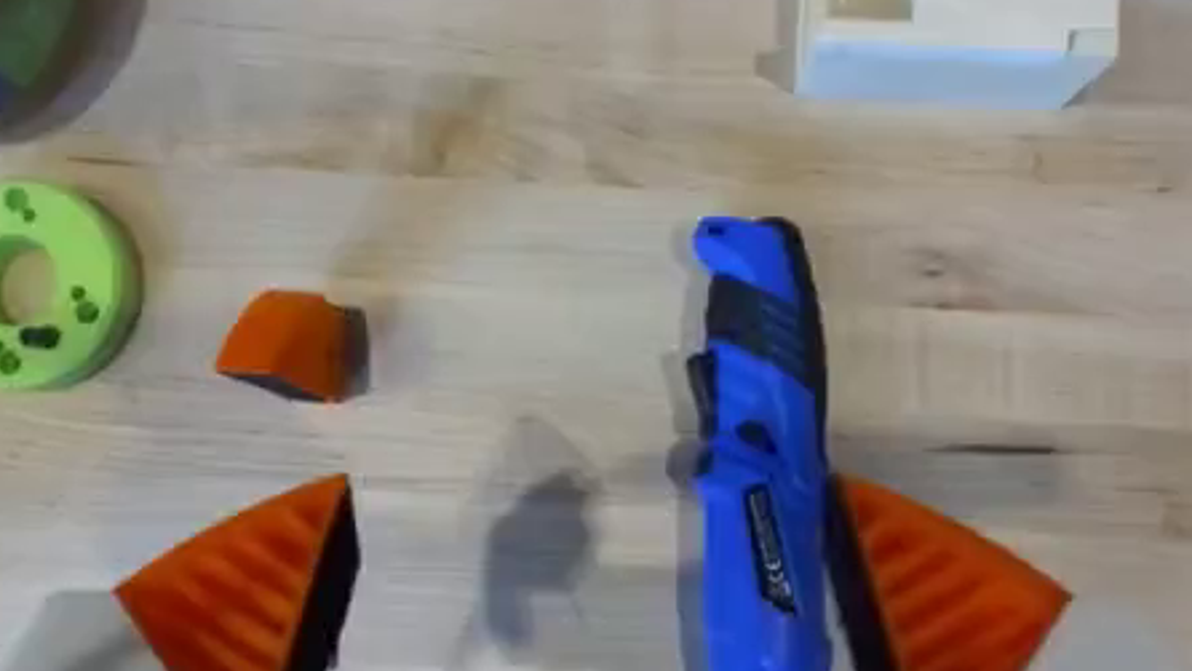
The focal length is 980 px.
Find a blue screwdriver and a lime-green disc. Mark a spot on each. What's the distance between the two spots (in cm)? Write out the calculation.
Blue screwdriver: at (757, 370), depth: about 37.8 cm
Lime-green disc: at (9, 220), depth: about 40.6 cm
Difference across the image: about 31.2 cm
Depth difference = 40.6 - 37.8 = 2.8 cm
Total distance = sqrt(difference across the image^2 + depth difference^2) = sqrt(31.2^2 + 2.8^2) = 31.3 cm
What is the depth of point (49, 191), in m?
0.407
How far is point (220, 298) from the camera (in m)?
0.423
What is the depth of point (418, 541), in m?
0.414
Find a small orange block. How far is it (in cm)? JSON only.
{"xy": [287, 351], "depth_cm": 34.7}
